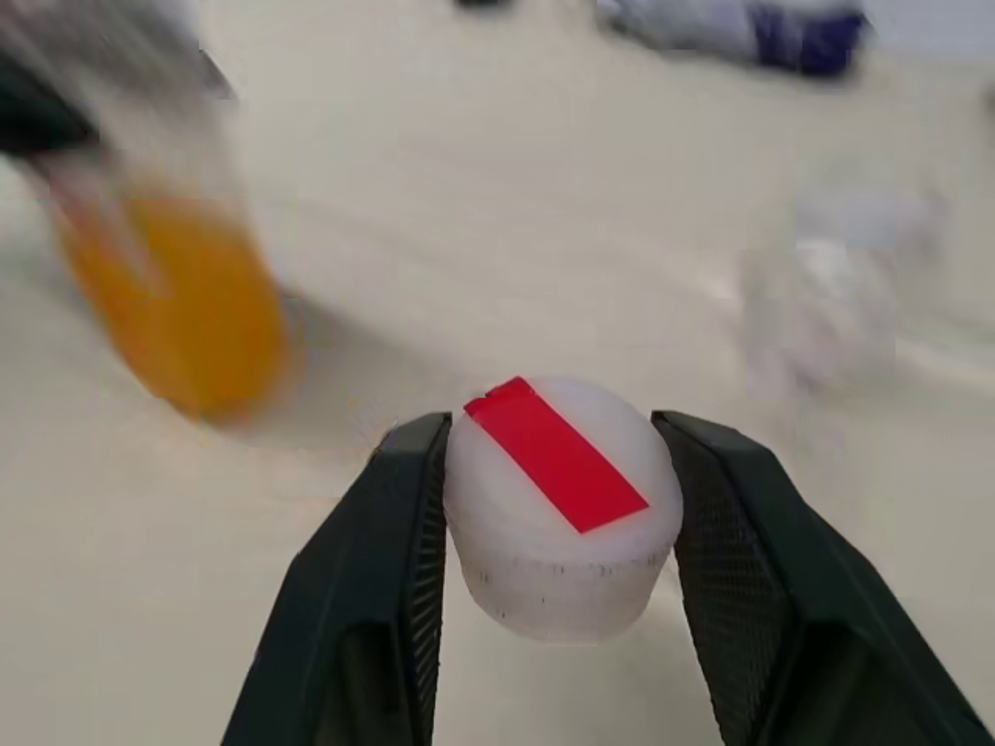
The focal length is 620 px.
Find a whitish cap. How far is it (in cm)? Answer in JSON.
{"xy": [558, 504], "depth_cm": 7.8}
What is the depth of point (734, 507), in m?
0.07
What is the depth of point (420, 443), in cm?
8.3
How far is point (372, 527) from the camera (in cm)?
6.7
